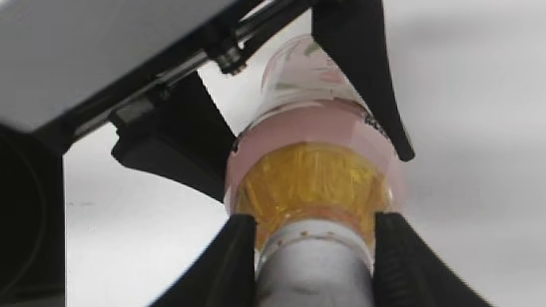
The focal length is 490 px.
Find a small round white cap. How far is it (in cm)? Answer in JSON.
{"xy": [311, 302], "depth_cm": 10.1}
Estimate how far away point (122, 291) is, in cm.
32.2
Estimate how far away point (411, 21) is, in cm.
32.8
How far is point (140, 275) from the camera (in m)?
0.323
